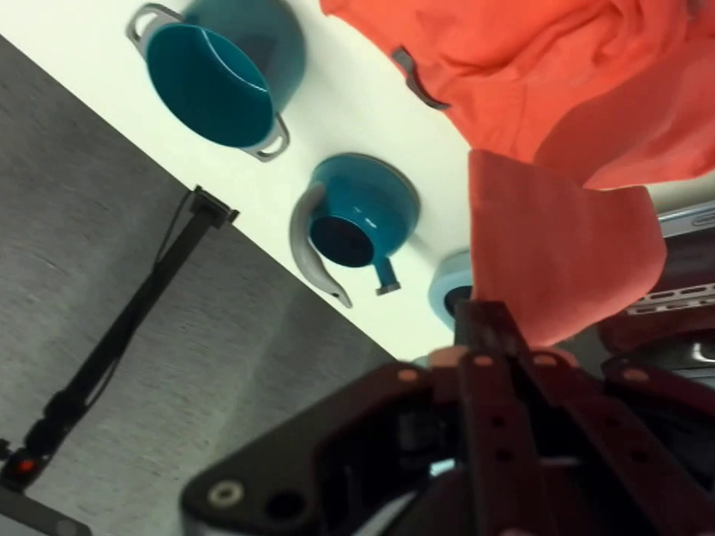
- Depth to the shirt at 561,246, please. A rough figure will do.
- 7 in
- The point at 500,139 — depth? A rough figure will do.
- 19 in
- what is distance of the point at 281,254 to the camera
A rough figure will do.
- 30 in
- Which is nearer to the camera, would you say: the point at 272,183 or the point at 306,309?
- the point at 272,183
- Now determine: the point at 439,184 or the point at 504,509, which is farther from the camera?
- the point at 439,184
